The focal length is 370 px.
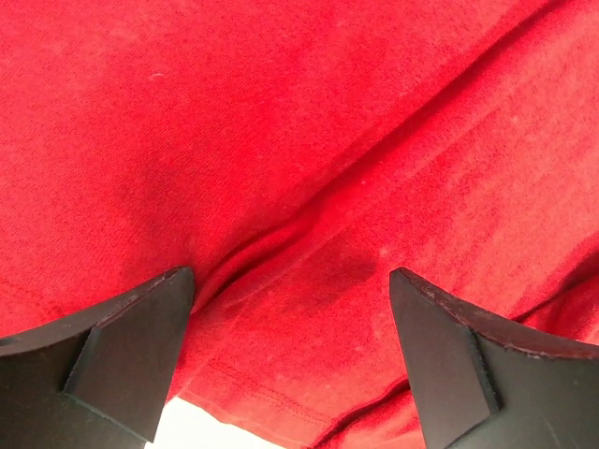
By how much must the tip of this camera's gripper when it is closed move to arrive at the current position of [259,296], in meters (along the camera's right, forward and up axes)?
(-0.012, 0.006, -0.012)

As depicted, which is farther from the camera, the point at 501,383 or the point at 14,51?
the point at 14,51

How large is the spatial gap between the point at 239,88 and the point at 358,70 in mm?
41

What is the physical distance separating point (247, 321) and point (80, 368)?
0.090m

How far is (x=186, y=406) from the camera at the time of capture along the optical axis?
0.191m

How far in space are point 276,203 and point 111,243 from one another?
0.211 feet

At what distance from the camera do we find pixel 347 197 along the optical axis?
139 millimetres

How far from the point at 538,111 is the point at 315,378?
0.149 metres

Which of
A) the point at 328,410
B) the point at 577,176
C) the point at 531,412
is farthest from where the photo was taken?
the point at 328,410

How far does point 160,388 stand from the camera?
0.120 meters

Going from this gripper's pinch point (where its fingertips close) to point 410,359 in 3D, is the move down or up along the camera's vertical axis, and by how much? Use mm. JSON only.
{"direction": "down", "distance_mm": 27}

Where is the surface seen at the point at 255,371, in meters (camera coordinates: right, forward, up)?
(-0.022, 0.172, -0.067)

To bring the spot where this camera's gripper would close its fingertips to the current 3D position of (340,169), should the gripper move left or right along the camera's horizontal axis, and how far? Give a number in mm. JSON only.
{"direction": "right", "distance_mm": 20}

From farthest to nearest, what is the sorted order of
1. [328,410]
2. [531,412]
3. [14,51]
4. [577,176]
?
[328,410] → [577,176] → [14,51] → [531,412]

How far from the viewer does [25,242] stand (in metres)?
0.135

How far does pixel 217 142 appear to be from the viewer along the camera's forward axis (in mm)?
127

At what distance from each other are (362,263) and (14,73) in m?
0.136

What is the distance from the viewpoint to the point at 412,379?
11.9cm

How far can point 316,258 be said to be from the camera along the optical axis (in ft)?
0.498

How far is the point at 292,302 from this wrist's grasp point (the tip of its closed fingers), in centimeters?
2.0

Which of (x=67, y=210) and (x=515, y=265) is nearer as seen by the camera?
(x=67, y=210)

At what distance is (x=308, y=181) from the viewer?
138mm

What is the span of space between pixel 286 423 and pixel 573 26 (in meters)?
0.207

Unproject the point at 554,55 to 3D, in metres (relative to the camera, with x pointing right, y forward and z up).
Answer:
(0.089, 0.127, 0.061)

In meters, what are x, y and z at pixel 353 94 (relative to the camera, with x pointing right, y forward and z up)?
(0.018, 0.126, 0.047)

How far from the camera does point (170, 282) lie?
5.08 inches

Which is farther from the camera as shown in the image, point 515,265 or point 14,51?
point 515,265
